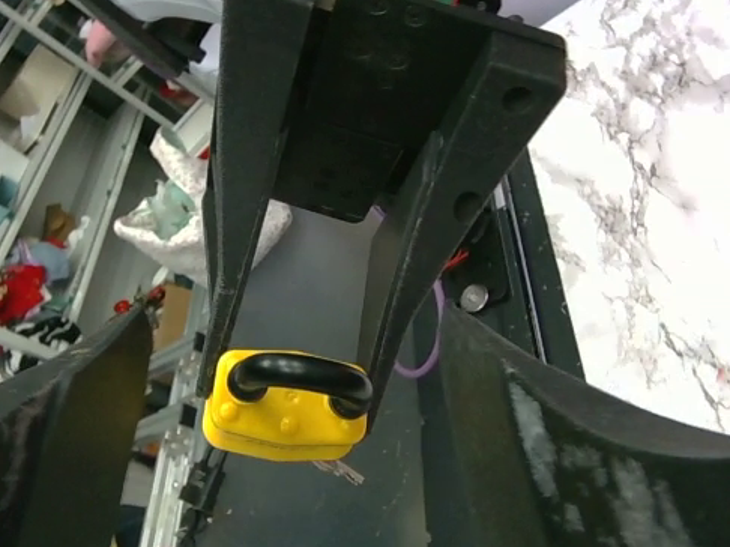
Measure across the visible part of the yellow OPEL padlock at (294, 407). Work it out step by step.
Physical size: about 4.4 cm
Edge pixels: (212, 393), (367, 420)
Apparent size = sqrt((367 - 212)^2 + (420 - 393)^2) = 157 px
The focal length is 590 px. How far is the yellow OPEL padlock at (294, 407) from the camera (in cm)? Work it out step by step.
Distance from the camera = focal length * physical size / apparent size = 590 * 4.4 / 157 = 16.5 cm
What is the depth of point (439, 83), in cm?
16.1
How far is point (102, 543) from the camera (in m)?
0.111
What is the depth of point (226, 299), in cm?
16.9
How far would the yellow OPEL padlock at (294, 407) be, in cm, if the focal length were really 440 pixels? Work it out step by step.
Distance from the camera = focal length * physical size / apparent size = 440 * 4.4 / 157 = 12.3 cm
